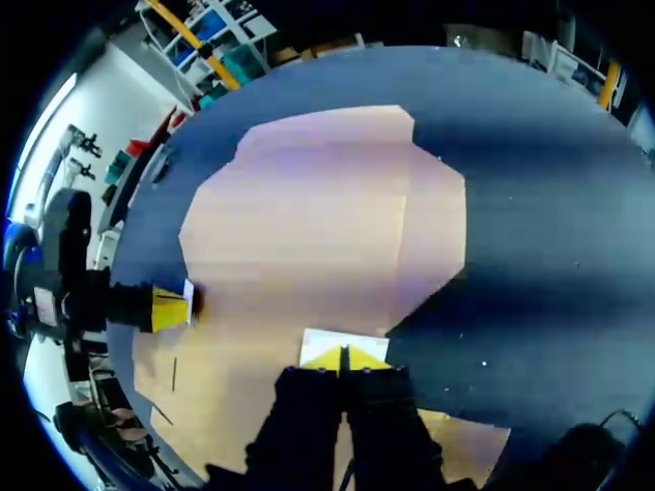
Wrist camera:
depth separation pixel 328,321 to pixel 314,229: 2.4 cm
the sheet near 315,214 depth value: 14.8 cm
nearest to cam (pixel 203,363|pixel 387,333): Pixel 387,333
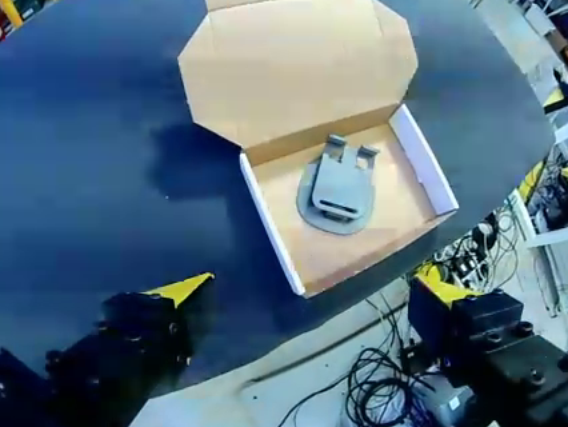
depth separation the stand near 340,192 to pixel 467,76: 9.3 cm
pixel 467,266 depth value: 107.5 cm
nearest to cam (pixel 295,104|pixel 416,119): Pixel 295,104
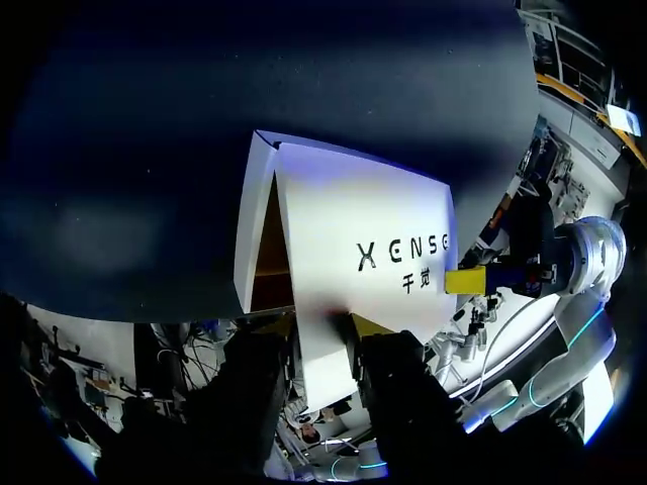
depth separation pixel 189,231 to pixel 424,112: 2.7 cm
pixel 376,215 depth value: 12.8 cm
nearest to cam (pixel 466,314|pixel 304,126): Pixel 304,126
